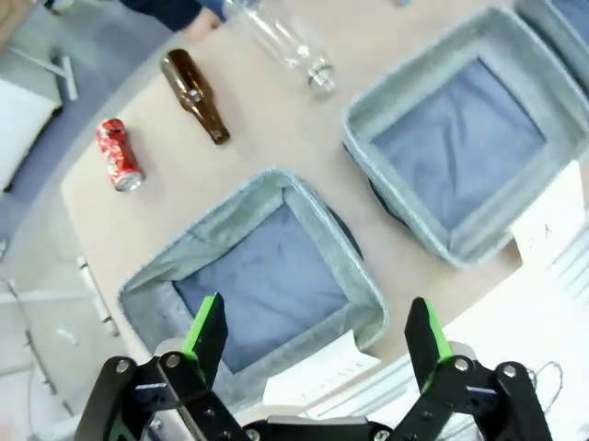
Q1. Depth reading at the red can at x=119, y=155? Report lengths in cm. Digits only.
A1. 48

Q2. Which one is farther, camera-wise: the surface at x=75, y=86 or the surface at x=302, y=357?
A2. surface at x=75, y=86

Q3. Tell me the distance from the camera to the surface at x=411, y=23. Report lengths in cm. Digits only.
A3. 42

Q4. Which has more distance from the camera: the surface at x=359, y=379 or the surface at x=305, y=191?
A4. surface at x=359, y=379

